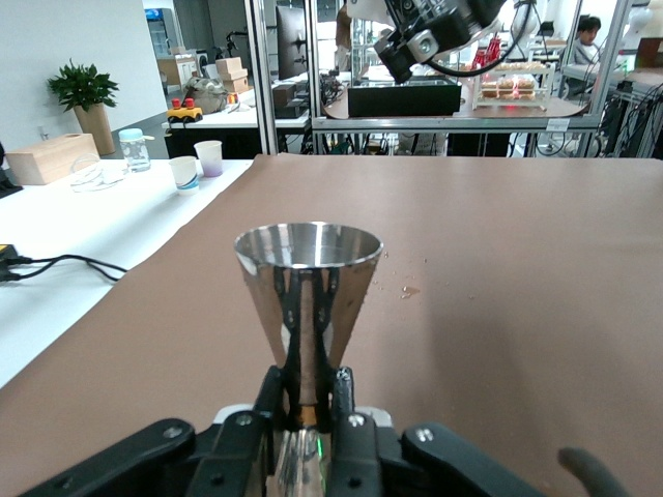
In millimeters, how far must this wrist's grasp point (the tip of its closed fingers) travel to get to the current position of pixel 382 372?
303

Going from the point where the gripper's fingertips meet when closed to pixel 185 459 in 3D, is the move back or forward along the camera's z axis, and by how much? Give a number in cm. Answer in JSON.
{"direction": "back", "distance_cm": 5.6}

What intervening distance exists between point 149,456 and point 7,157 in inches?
54.12

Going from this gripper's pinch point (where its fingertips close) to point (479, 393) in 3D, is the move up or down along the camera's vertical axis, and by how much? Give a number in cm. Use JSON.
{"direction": "down", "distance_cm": 8.6}

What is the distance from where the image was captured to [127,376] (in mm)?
460

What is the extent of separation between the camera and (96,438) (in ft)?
1.278

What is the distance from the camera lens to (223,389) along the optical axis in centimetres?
43.8

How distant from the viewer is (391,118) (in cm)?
173.2

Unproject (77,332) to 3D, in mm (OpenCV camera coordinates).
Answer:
(-344, 107, 532)

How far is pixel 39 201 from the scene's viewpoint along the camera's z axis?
1.010 metres

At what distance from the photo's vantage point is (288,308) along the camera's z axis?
11.2 centimetres

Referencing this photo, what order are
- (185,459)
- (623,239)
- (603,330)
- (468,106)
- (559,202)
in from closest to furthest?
(185,459), (603,330), (623,239), (559,202), (468,106)

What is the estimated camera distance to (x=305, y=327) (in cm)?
11.5

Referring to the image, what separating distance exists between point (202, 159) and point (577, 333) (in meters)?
0.974

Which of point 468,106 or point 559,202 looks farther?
point 468,106

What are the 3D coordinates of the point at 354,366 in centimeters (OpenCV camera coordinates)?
(2.3, 13.0, 46.1)

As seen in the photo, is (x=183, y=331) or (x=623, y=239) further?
(x=623, y=239)

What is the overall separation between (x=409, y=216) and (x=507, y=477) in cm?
74.4

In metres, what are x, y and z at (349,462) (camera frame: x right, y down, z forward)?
(0.004, 0.049, 0.094)

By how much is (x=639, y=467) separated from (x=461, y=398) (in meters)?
0.153

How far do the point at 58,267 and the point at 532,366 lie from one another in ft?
2.501

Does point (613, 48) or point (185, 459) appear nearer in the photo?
point (185, 459)

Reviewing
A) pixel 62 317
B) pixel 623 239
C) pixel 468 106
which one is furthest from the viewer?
pixel 468 106

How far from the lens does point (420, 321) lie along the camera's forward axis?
1.733 feet

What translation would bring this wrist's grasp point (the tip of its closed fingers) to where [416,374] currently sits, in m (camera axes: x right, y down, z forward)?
(0.102, 0.073, 0.282)

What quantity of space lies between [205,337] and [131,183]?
0.762m

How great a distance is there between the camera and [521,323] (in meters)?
0.514
